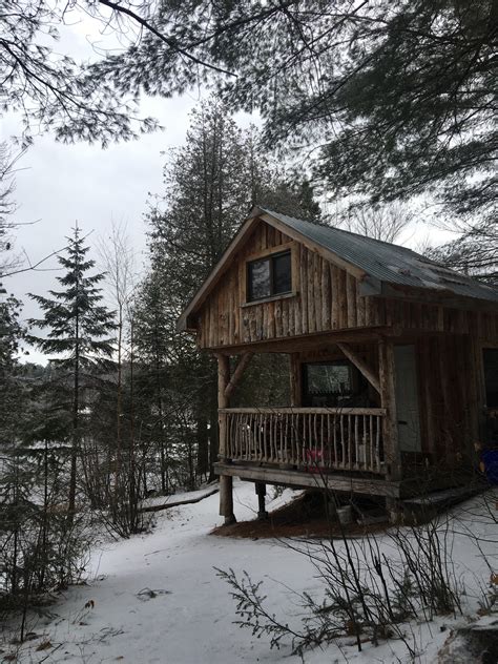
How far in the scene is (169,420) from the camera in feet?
61.4

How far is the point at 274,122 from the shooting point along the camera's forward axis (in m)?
6.61

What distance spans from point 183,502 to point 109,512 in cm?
274

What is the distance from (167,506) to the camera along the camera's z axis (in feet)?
46.9

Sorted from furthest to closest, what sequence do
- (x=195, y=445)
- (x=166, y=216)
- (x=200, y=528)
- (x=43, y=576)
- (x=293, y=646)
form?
1. (x=195, y=445)
2. (x=166, y=216)
3. (x=200, y=528)
4. (x=43, y=576)
5. (x=293, y=646)

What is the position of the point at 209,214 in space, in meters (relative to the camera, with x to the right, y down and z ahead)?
(-1.46, -4.35, 17.58)

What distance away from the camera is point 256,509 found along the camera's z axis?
41.2ft

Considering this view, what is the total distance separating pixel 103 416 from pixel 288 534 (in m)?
10.5

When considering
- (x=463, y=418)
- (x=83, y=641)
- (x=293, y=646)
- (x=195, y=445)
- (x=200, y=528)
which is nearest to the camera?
(x=293, y=646)

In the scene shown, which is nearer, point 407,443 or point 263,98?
point 263,98

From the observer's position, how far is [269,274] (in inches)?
374

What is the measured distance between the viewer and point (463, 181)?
10.5 m

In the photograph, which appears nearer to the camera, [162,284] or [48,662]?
[48,662]

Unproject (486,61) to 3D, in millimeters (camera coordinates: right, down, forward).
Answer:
(2825, -3212, 5617)

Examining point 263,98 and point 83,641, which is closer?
point 83,641

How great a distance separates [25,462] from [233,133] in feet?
51.5

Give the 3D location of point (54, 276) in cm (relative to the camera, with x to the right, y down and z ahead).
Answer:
(-705, -199, 1711)

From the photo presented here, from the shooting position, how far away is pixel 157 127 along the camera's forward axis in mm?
5109

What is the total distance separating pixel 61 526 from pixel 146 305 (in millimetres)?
13960

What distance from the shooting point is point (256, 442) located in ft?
33.0

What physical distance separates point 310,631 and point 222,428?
698cm

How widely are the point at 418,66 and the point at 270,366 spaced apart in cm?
1331

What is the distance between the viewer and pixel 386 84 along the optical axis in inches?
237
